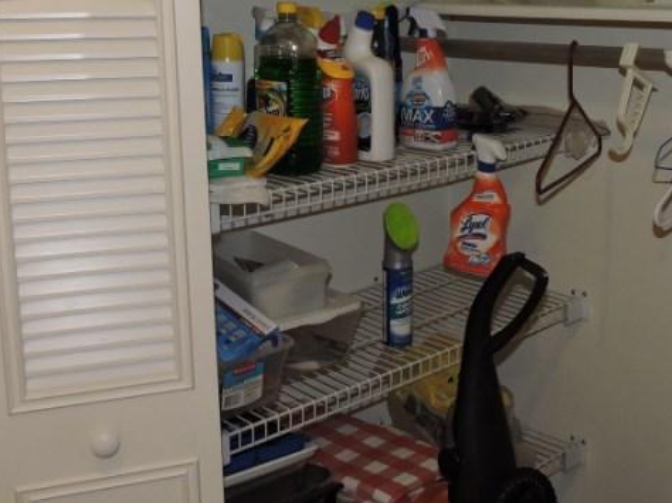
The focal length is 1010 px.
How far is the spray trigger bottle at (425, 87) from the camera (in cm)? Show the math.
Edges: (422, 6), (431, 150)
Actual size ≈ 28.7 cm
Size in pixels = √((431 − 422)² + (150 − 6)²) = 144 px
Distance from the camera = focal length × actual size / size in pixels = 1010 × 28.7 / 144 = 201.3 cm
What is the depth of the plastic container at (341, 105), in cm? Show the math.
Edges: (336, 57), (341, 166)
Actual size ≈ 20.2 cm
Size in pixels = √((341 − 336)² + (166 − 57)²) = 109 px
Distance from the camera = focal length × actual size / size in pixels = 1010 × 20.2 / 109 = 187.2 cm
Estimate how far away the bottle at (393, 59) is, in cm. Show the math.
Edges: (393, 3), (396, 102)
Actual size ≈ 20.6 cm
Size in pixels = √((396 − 393)² + (102 − 3)²) = 99 px
Distance from the camera = focal length × actual size / size in pixels = 1010 × 20.6 / 99 = 210.2 cm
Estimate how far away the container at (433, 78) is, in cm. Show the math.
Edges: (421, 7), (430, 150)
Actual size ≈ 28.6 cm
Size in pixels = √((430 − 421)² + (150 − 7)²) = 143 px
Distance from the camera = focal length × actual size / size in pixels = 1010 × 28.6 / 143 = 202.0 cm
